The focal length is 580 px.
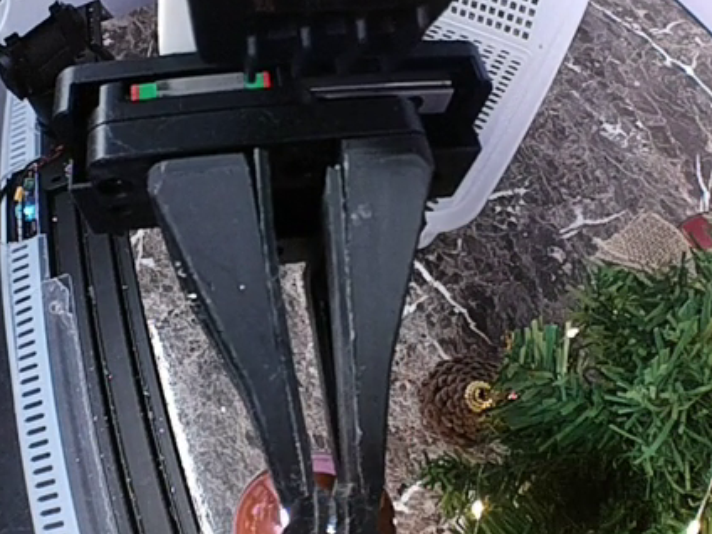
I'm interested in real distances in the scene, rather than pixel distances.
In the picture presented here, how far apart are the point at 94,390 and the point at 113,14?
0.503 m

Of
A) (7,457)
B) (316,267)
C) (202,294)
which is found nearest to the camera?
(202,294)

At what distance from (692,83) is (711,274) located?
49.9 cm

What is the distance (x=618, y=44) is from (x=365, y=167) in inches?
23.43

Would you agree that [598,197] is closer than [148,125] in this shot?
No

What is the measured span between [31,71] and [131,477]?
13.64 inches

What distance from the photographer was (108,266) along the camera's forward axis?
0.455m

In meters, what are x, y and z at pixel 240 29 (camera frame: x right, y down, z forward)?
(-0.015, -0.032, 0.071)

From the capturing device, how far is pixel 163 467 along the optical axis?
1.261 ft

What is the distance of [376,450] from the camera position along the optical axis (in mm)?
111

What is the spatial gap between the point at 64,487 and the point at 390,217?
378 millimetres

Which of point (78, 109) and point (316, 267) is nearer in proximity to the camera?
point (78, 109)

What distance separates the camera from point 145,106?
109mm

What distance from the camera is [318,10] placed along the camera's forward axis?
2.69 inches

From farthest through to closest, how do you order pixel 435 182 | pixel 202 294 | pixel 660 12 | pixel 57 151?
pixel 660 12 > pixel 57 151 > pixel 435 182 > pixel 202 294

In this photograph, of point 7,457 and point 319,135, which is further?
point 7,457

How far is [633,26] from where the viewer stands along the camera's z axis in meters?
0.590

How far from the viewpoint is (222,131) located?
0.360 ft

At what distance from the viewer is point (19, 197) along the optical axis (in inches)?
19.36

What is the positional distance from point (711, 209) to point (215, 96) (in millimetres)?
509

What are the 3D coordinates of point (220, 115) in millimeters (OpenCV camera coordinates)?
(-27, -31, 111)

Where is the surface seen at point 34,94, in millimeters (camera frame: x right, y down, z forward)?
(-290, -152, 446)

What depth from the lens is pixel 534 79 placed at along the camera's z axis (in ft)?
1.335
